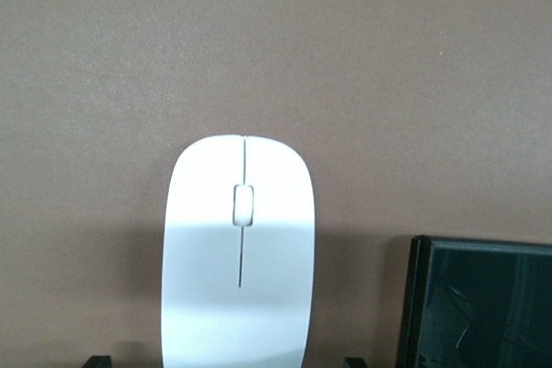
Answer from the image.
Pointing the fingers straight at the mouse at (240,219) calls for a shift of 0.2 inches right and 2.5 inches up.
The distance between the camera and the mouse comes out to 5.9 inches.
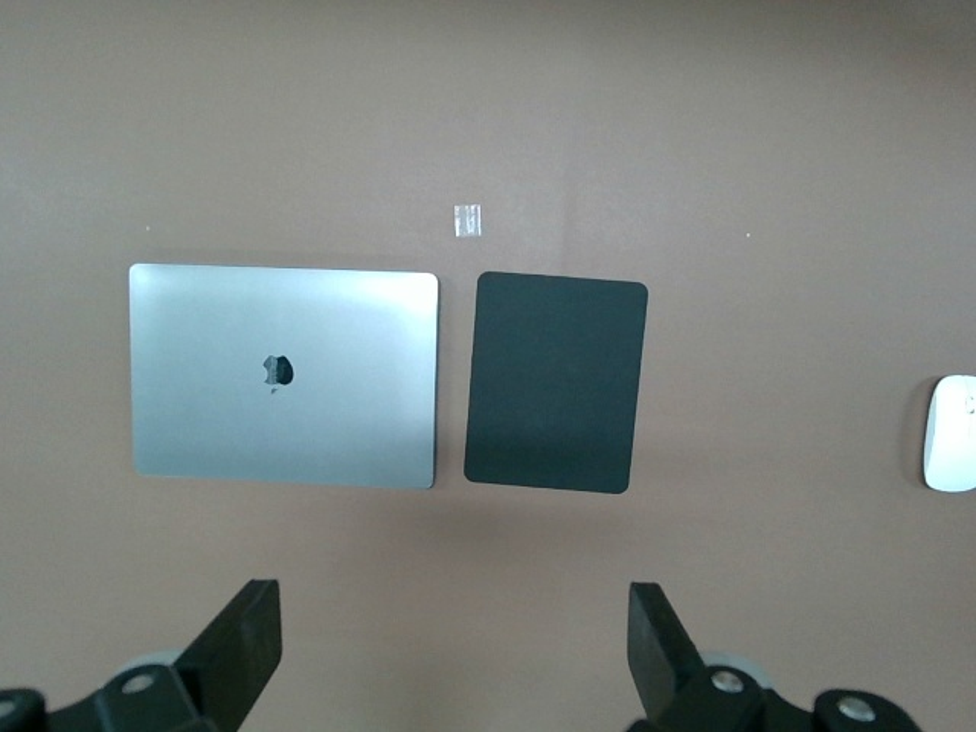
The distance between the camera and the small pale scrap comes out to 22.0 inches.
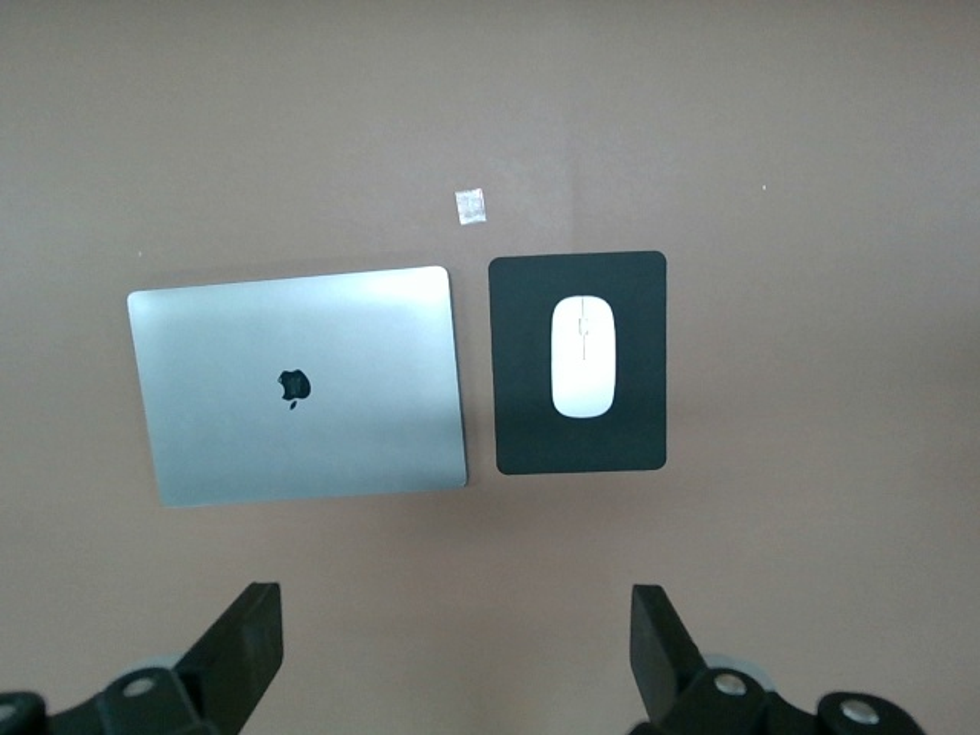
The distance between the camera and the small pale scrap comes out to 21.2 inches.
